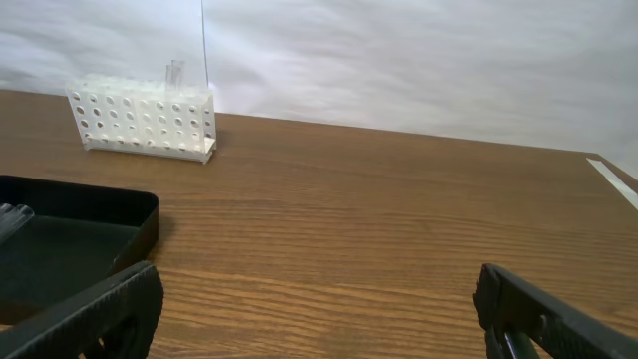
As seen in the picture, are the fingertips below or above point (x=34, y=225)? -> below
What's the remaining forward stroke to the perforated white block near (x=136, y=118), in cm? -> 35.5 cm
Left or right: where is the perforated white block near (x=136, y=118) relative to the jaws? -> left
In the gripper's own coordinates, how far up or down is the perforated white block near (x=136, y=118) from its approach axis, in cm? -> down by 5.9 cm
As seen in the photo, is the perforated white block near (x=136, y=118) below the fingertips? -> no
